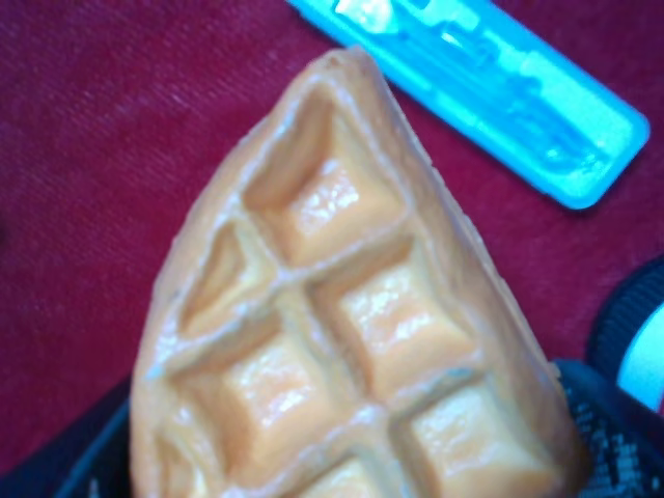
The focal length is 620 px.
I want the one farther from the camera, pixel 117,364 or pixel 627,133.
pixel 117,364

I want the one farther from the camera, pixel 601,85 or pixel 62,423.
pixel 62,423

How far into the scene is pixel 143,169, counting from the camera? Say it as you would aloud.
twenty-three centimetres

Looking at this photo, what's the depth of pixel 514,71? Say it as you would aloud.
twenty centimetres

